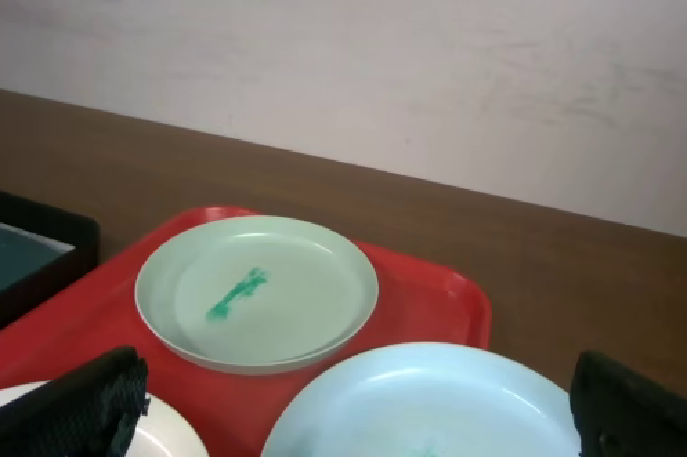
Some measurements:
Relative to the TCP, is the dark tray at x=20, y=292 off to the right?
No.
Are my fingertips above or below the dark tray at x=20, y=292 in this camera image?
Below.
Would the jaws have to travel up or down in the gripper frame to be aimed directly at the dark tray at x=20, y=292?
Down.
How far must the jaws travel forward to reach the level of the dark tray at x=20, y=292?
17.5 centimeters.
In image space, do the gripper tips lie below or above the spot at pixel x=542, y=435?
Above.
